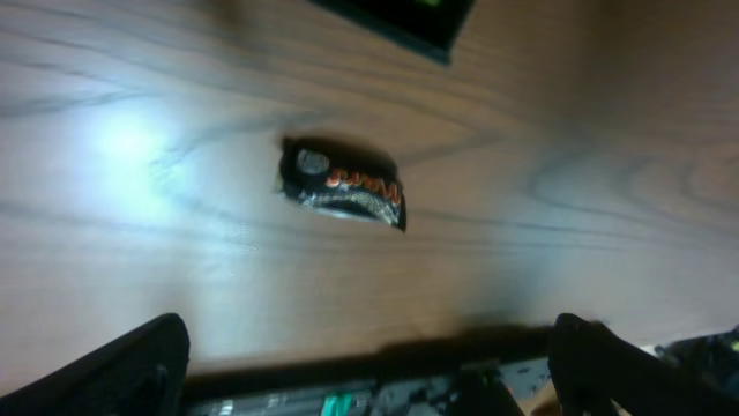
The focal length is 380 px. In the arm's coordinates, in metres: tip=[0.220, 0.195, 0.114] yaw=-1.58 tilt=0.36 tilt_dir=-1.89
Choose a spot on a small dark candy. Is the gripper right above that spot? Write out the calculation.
Small dark candy: at (340, 177)
Spot straight below the gripper: (292, 171)
Offset right in the picture ~ 0.023 m
Offset up in the picture ~ -0.007 m
Picture right, in the arm's axes = (cos(yaw), sin(yaw)) = (cos(-1.58), sin(-1.58)) = (-0.009, -1.000)
Picture up, in the arm's axes = (-sin(yaw), cos(yaw)) = (1.000, -0.009)
Move = offset right * picture right + offset up * picture up = 0.023 * (-0.009, -1.000) + (-0.007) * (1.000, -0.009) = (-0.007, -0.023) m
Goal = tip + move = (0.220, 0.195) + (-0.007, -0.023) = (0.213, 0.172) m
Length of the move = sqrt((-0.007)**2 + (-0.023)**2) = 0.024 m
Lined up (within 0.02 m)? 0.024 >= 0.02, so no
